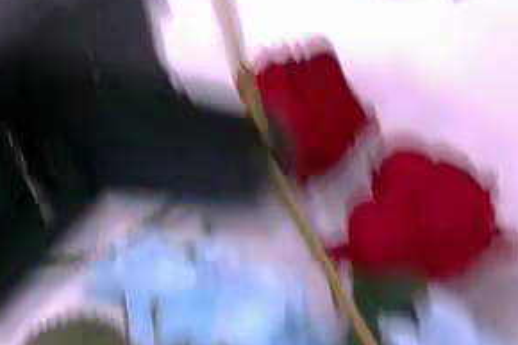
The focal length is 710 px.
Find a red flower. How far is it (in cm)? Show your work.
Position in the image: (318, 115)
Edges: (292, 54), (339, 160)
Span in pixels = √((339 - 292)² + (160 - 54)²) = 116 px
Actual span ≈ 6.6 cm
Depth = focal length × actual span / span in pixels = 710 × 6.6 / 116 = 40.4 cm
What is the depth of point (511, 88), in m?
0.395
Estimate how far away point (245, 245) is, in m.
0.453
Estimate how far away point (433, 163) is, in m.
0.324
